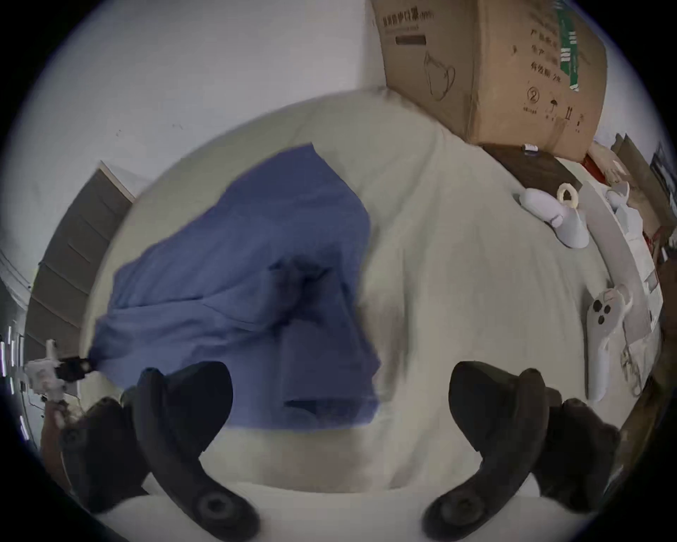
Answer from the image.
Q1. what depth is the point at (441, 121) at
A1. approx. 13.5 in

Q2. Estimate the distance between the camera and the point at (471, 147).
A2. approx. 10.8 in

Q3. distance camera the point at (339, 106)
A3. approx. 18.4 in

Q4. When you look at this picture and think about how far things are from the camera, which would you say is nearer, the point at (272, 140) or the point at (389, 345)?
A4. the point at (389, 345)

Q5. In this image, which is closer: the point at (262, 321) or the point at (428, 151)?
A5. the point at (262, 321)

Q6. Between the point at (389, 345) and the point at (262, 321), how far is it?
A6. approx. 4.8 in

